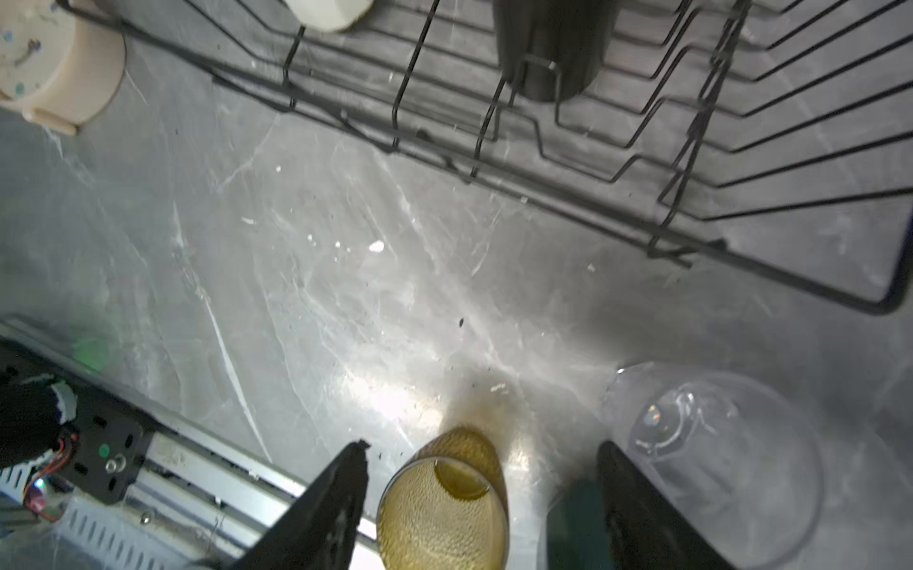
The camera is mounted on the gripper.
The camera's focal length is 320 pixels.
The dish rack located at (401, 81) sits 0.290 meters from the gripper's fingertips.
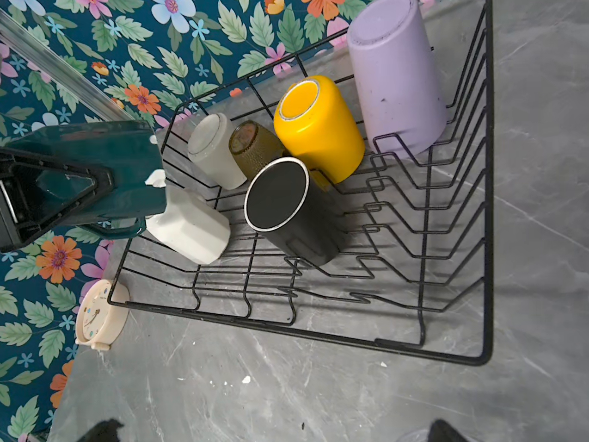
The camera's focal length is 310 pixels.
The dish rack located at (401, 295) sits 0.277 meters from the gripper's fingertips.
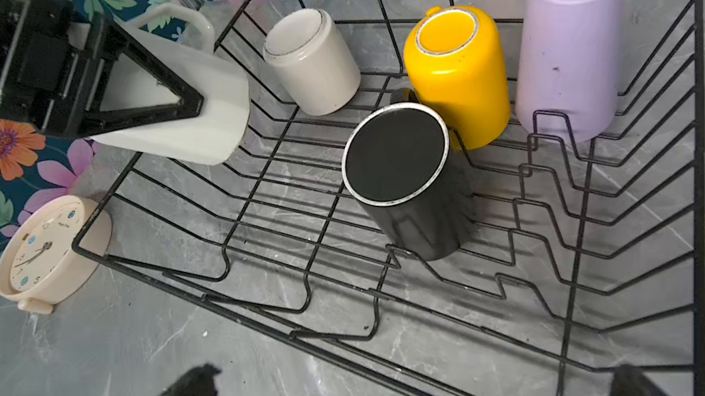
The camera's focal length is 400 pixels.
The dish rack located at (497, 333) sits 0.211 meters from the gripper's fingertips.
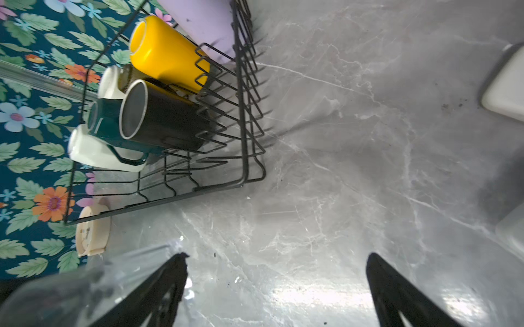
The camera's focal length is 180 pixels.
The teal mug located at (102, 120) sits 0.335 meters from the gripper's fingertips.
